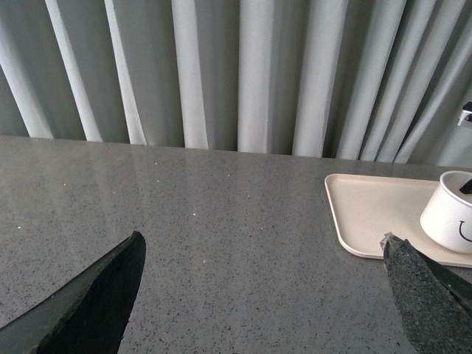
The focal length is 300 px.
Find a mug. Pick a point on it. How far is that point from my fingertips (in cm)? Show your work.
Where the fingertips would meet: at (261, 243), depth ≈ 10.2 cm
Mug: at (446, 217), depth ≈ 41.4 cm
Ahead = object depth - fingertip depth = 41.4 - 10.2 = 31.2 cm
Right of the fingertips ≈ 29.1 cm
Down from the fingertips ≈ 2.9 cm
Distance = √(ahead² + right² + down²) = √(31.2² + 29.1² + 2.9²) = 42.8 cm
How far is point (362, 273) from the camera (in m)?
0.391
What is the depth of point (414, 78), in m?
0.553
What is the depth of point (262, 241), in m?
0.440
